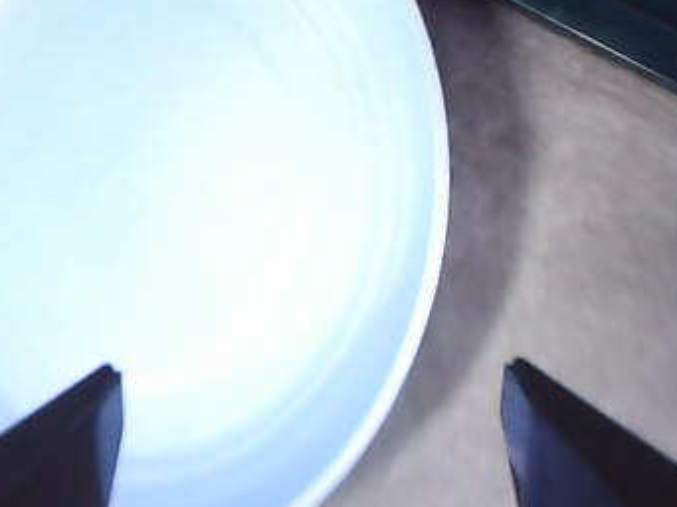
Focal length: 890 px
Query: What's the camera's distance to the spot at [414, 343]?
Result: 0.193 m from the camera.
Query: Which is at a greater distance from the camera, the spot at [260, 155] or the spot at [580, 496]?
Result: The spot at [260, 155] is further away.
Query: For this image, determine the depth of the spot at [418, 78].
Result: Depth: 0.196 m.
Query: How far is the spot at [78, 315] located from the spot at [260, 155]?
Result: About 0.071 m apart.
